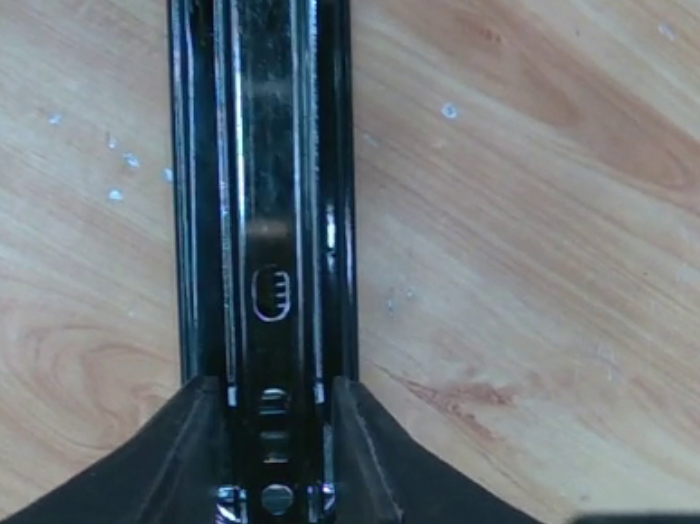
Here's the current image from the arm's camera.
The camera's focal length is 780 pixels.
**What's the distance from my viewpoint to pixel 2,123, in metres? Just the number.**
0.145

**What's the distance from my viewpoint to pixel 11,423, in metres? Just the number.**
0.154

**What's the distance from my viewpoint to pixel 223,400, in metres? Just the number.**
0.140

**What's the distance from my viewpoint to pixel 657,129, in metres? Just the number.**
0.163

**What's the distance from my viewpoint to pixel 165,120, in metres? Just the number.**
0.149

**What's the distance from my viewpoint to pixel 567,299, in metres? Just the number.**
0.167

